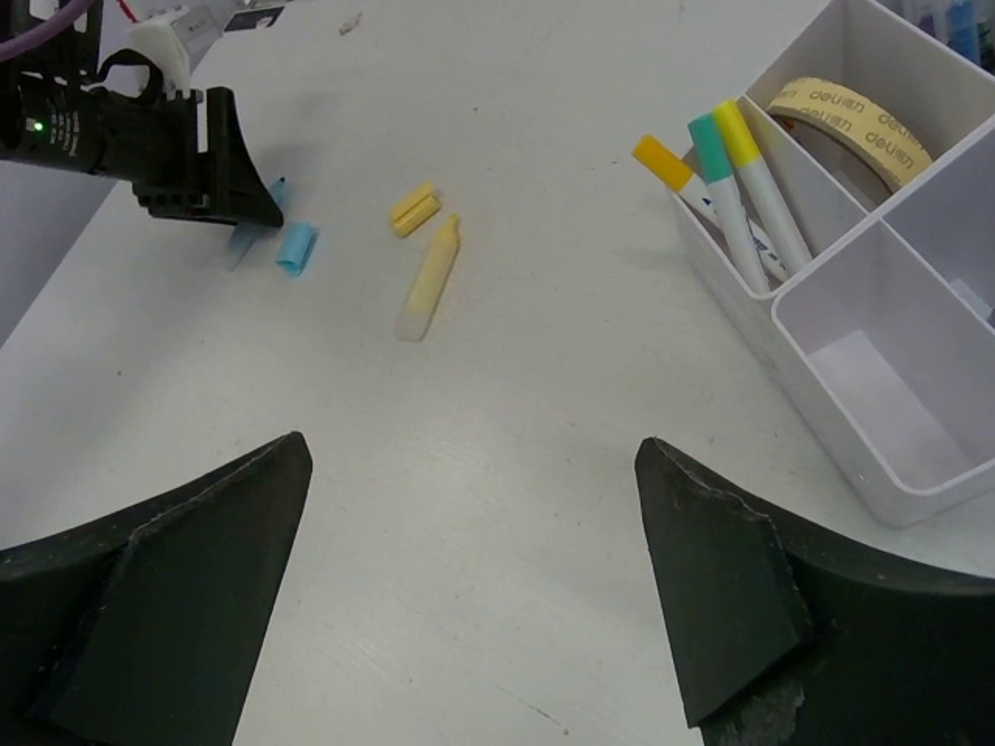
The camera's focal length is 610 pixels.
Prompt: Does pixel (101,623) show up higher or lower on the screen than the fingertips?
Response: lower

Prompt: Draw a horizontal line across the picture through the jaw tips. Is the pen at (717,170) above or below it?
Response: above

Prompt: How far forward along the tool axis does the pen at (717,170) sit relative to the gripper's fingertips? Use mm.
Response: ~176 millimetres

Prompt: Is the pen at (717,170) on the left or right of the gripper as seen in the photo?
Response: right

